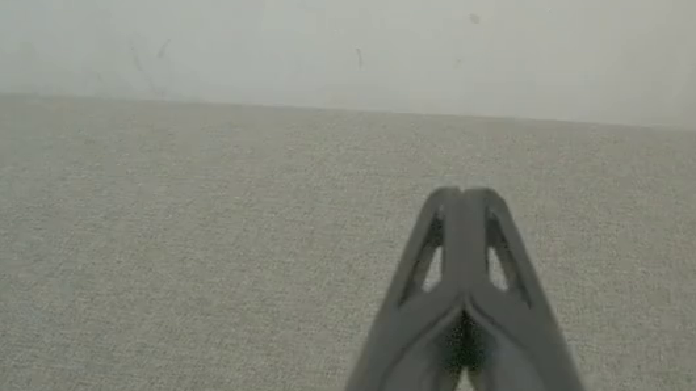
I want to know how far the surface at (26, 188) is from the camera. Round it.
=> 45cm
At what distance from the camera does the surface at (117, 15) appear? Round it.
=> 76cm
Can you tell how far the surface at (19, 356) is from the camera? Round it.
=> 33cm
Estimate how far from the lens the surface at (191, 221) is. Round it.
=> 41cm
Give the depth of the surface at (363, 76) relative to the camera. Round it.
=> 72cm
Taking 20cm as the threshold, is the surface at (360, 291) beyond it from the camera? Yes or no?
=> Yes
